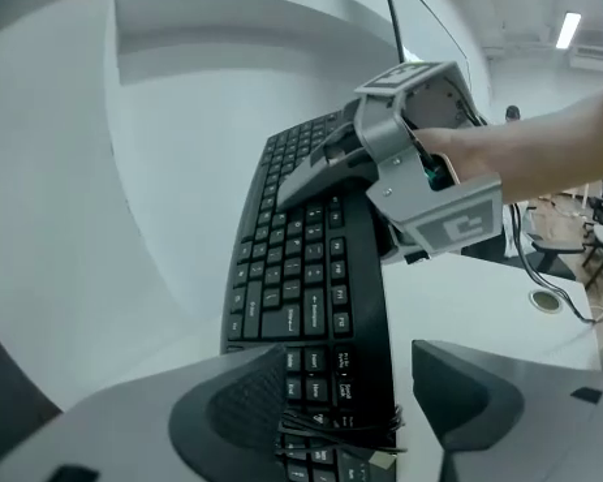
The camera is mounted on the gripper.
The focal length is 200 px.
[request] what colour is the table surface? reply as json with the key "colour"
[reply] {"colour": "white"}
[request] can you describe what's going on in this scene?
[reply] a black keyboard lies on a white table, with the camera's own gripper fingers showing at the bottom of the view. a person's arm reaches in from the right with another grey gripper device over the keys. part of a room with a ceiling light and some furniture is visible in the background.
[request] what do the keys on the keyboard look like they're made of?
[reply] black plastic
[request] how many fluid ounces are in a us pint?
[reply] 16 fluid ounces
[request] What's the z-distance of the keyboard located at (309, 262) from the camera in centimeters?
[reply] About 14.9 centimeters.
